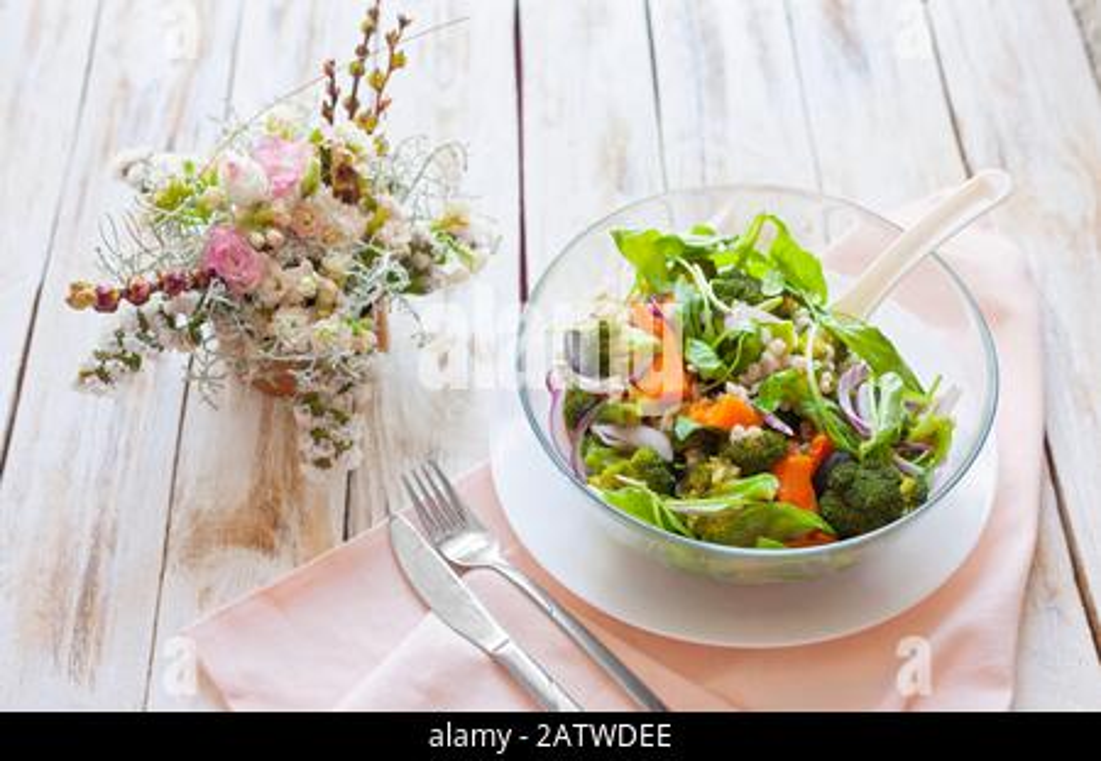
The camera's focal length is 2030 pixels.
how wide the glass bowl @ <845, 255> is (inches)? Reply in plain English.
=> The real-world width of the glass bowl @ <845, 255> is close to 9.4 in.
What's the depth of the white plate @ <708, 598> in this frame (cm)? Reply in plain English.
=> Relative to the camera, the white plate @ <708, 598> sits at a depth of 94.3 cm.
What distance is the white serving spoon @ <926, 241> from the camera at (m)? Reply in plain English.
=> The camera is separated from the white serving spoon @ <926, 241> by 1.002 m.
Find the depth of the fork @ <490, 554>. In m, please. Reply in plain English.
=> Relative to the camera, the fork @ <490, 554> sits at a depth of 0.960 m.
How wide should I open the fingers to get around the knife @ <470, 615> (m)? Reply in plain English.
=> The estimated width of the knife @ <470, 615> is 0.017 m.
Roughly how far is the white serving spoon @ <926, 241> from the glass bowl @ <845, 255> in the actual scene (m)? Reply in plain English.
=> The estimated distance from the glass bowl @ <845, 255> to the white serving spoon @ <926, 241> is 0.068 m.
